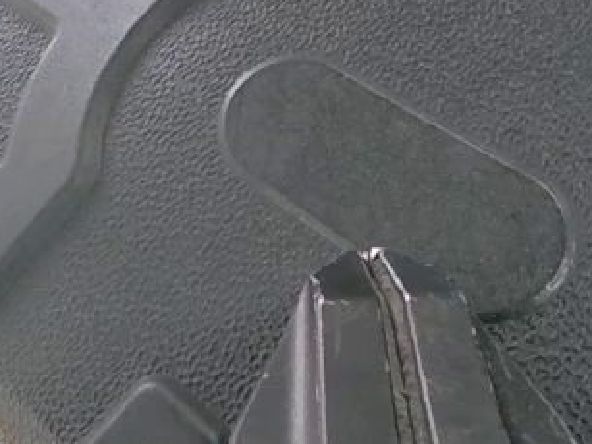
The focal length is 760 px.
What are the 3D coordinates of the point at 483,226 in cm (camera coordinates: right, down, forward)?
(2.7, 0.1, 10.8)

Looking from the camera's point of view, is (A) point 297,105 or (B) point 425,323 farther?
(A) point 297,105

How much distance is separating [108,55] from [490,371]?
0.317 ft

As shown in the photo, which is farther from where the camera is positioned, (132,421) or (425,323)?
(132,421)

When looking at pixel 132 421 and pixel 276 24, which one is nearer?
pixel 132 421

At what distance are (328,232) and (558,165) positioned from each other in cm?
3.5

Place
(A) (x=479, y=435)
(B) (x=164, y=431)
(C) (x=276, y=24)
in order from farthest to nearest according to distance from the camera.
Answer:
(C) (x=276, y=24) → (B) (x=164, y=431) → (A) (x=479, y=435)

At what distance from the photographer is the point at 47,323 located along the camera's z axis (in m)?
0.13

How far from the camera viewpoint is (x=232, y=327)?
0.371 feet

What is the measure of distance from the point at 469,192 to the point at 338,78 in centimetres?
3.0

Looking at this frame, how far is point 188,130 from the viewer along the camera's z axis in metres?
0.13

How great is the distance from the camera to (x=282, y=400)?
6.9 cm

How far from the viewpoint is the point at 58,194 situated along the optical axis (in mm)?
131

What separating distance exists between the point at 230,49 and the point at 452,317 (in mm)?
76

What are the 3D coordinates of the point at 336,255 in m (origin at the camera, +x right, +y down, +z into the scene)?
(0.006, 0.005, 0.113)

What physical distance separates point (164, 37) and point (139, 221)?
0.04 m

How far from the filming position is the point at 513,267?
0.345 feet

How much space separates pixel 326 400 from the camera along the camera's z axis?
0.07 metres

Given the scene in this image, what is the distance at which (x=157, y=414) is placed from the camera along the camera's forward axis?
0.359 feet

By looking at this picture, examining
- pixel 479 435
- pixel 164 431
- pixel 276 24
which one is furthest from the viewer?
pixel 276 24

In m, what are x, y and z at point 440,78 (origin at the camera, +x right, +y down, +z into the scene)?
(0.023, -0.023, 0.120)

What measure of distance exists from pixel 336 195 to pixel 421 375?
0.05 m

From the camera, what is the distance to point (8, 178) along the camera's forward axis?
0.14 m
